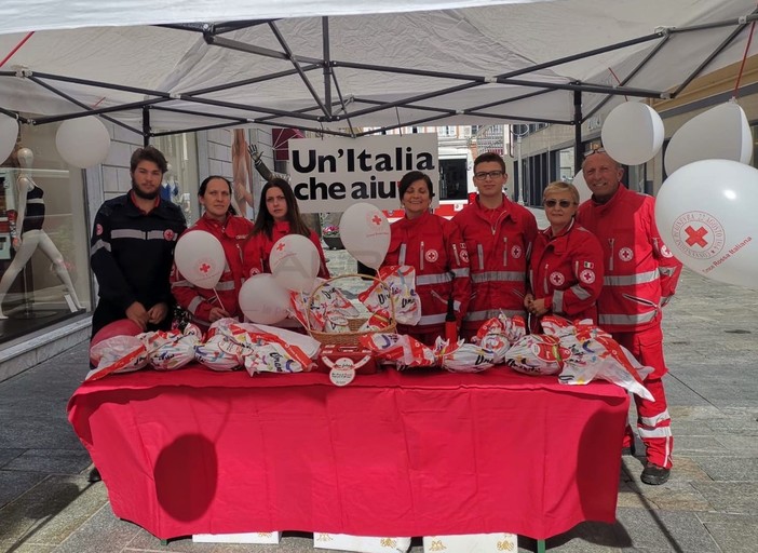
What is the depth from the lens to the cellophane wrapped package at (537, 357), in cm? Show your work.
Edge pixels: (504, 357), (563, 357)
Physical span across the line of sight ≈ 24.7 cm
Span in pixels = 563 − 504 = 59 px
Focal length ≈ 630 px
Distance from the camera = focal length × physical span / span in pixels = 630 × 24.7 / 59 = 263.7 cm
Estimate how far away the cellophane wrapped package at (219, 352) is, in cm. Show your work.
Edge pixels: (195, 352), (242, 352)
Physical span across the line of sight ≈ 21.2 cm
Span in pixels = 242 − 195 = 47 px
Distance from the camera = focal length × physical span / span in pixels = 630 × 21.2 / 47 = 284.2 cm
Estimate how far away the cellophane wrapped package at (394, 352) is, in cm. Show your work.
Edge pixels: (360, 344), (435, 354)
Physical span across the line of sight ≈ 32.4 cm
Span in pixels = √((435 − 360)² + (354 − 344)²) = 76 px
Distance from the camera = focal length × physical span / span in pixels = 630 × 32.4 / 76 = 268.6 cm
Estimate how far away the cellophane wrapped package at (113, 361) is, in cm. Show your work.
Edge pixels: (87, 374), (147, 359)
Physical span across the line of sight ≈ 28.2 cm
Span in pixels = √((147 − 87)² + (374 − 359)²) = 62 px
Distance from the camera = focal length × physical span / span in pixels = 630 × 28.2 / 62 = 286.5 cm
